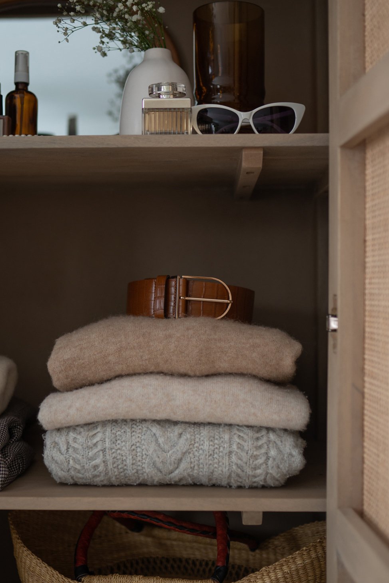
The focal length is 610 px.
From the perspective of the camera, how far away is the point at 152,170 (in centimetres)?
109

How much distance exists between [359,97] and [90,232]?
74 centimetres

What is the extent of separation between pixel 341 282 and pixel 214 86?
1.65 ft

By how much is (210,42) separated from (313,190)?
357 mm

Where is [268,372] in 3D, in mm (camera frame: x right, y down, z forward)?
(109, 119, 915)

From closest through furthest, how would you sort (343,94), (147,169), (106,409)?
1. (343,94)
2. (106,409)
3. (147,169)

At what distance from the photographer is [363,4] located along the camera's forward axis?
70 cm

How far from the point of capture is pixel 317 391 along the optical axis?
122cm

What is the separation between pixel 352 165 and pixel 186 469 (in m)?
0.48

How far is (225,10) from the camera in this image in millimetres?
1042

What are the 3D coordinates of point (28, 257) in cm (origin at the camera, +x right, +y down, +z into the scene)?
(-35, -7, 127)

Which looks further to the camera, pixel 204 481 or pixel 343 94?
pixel 204 481

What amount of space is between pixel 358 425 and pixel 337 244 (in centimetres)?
21

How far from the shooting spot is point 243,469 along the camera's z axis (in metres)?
0.89

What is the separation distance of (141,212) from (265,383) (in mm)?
500

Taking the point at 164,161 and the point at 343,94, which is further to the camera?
the point at 164,161

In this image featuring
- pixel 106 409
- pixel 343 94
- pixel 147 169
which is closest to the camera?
pixel 343 94

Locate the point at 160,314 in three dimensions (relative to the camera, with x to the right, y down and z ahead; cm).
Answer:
(-6, 4, 100)

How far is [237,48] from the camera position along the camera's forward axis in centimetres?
104

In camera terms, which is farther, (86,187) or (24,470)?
(86,187)

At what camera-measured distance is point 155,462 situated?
2.92ft

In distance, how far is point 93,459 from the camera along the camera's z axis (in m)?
0.90

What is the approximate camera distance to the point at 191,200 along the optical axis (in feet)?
4.11
